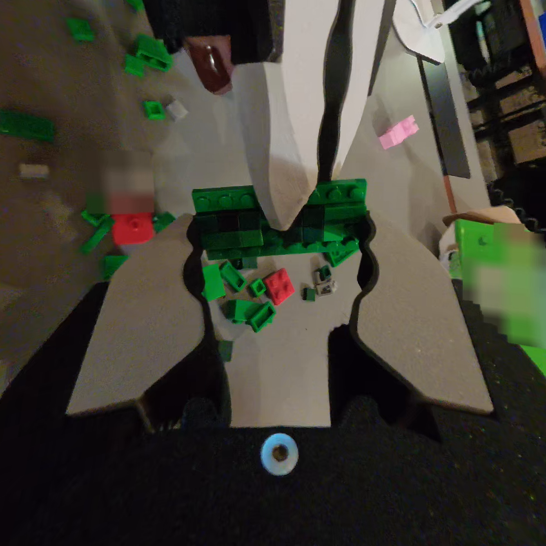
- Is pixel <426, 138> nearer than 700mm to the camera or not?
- Yes.
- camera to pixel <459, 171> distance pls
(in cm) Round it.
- About 42cm.
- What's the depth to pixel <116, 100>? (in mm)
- About 139mm.
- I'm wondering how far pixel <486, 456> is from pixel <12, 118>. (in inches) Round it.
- About 7in.
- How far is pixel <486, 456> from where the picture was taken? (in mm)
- About 56mm.
